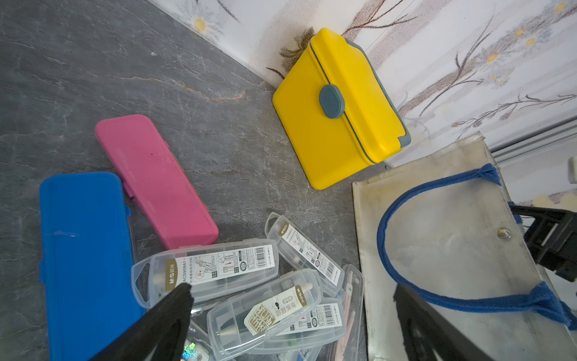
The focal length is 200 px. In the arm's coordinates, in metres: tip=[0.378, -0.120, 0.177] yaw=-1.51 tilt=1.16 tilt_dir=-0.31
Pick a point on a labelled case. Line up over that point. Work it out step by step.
Labelled case: at (223, 268)
Where the gripper would land: (203, 301)
Error right in the picture: about 0.010 m
Error up in the picture: about 0.025 m
Picture right, in the arm's axes = (cos(yaw), sin(yaw)) = (cos(-1.51), sin(-1.51)) = (0.061, -0.998)
Picture up, in the arm's axes = (-sin(yaw), cos(yaw)) = (0.998, 0.061)
Move = error right * picture right + error up * picture up = 0.010 * (0.061, -0.998) + 0.025 * (0.998, 0.061) = (0.026, -0.008) m
Goal = tip + move = (0.378, -0.120) + (0.026, -0.008) = (0.404, -0.128) m
Distance to move = sqrt(0.026^2 + (-0.008)^2) = 0.027 m
Already lined up (within 0.02 m)? 0.027 >= 0.02, so no
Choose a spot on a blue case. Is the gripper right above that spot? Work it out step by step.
Blue case: at (93, 307)
Where the gripper would land: (203, 301)
Error right in the picture: about -0.073 m
Error up in the picture: about -0.005 m
Picture right, in the arm's axes = (cos(yaw), sin(yaw)) = (cos(-1.51), sin(-1.51)) = (0.061, -0.998)
Picture up, in the arm's axes = (-sin(yaw), cos(yaw)) = (0.998, 0.061)
Move = error right * picture right + error up * picture up = -0.073 * (0.061, -0.998) + (-0.005) * (0.998, 0.061) = (-0.009, 0.073) m
Goal = tip + move = (0.378, -0.120) + (-0.009, 0.073) = (0.369, -0.047) m
Distance to move = sqrt((-0.009)^2 + 0.073^2) = 0.074 m
Lined up (within 0.02 m)? 0.074 >= 0.02, so no
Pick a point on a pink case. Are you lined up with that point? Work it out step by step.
Pink case: at (155, 181)
Where the gripper would land: (203, 301)
Error right in the picture: about -0.066 m
Error up in the picture: about 0.099 m
Picture right, in the arm's axes = (cos(yaw), sin(yaw)) = (cos(-1.51), sin(-1.51)) = (0.061, -0.998)
Picture up, in the arm's axes = (-sin(yaw), cos(yaw)) = (0.998, 0.061)
Move = error right * picture right + error up * picture up = -0.066 * (0.061, -0.998) + 0.099 * (0.998, 0.061) = (0.095, 0.072) m
Goal = tip + move = (0.378, -0.120) + (0.095, 0.072) = (0.473, -0.048) m
Distance to move = sqrt(0.095^2 + 0.072^2) = 0.119 m
Lined up (within 0.02 m)? 0.119 >= 0.02, so no
